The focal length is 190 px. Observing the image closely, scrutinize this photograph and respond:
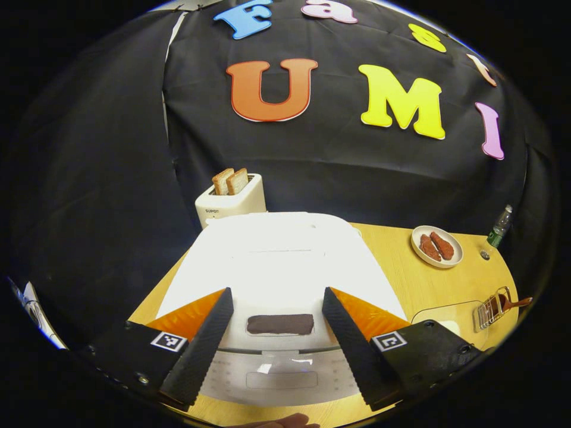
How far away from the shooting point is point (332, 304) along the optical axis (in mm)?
124

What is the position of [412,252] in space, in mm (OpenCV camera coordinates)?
(380, 128, 464)

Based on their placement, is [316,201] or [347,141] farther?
[316,201]

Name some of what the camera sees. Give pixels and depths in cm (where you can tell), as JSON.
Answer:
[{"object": "clear bowl", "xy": [449, 318]}, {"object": "white rice cooker", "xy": [273, 255]}, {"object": "toaster", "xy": [231, 199], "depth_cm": 39.8}, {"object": "dark button panel", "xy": [279, 324], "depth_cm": 13.4}]

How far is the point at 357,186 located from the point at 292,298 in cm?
57.9

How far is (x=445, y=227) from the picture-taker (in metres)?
0.633

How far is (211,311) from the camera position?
10.5 centimetres

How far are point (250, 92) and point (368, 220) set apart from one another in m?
0.695

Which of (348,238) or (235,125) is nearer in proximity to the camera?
(348,238)

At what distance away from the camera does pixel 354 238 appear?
0.241 metres

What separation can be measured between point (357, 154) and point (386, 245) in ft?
1.147

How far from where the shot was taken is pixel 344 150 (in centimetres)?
58.8

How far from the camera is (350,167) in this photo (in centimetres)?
61.3

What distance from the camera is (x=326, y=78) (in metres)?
0.457

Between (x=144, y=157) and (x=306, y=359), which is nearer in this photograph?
(x=306, y=359)

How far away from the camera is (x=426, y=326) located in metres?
0.063

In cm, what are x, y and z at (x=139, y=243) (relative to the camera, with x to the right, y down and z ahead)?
(-57.2, 12.8, 57.3)

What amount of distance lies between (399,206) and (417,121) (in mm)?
382
